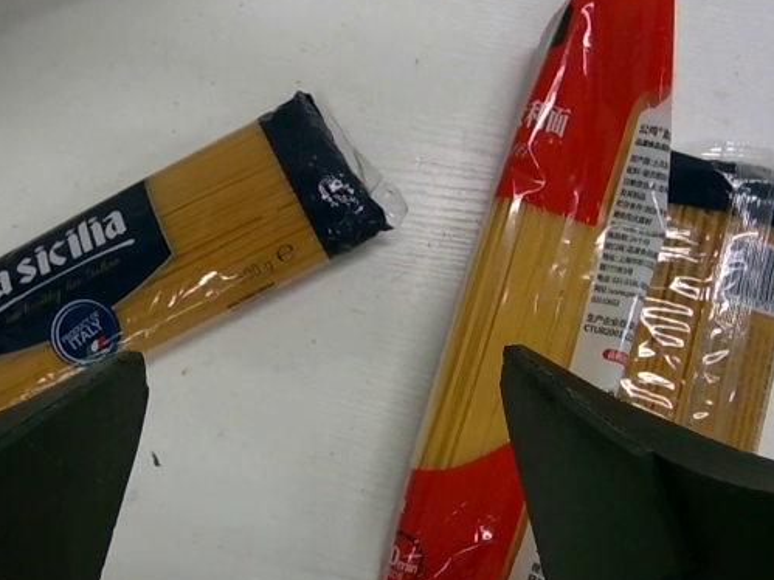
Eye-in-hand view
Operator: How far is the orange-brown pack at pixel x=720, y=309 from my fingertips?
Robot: About 17.7 centimetres straight-line.
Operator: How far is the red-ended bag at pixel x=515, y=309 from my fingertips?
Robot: About 10.9 centimetres straight-line.
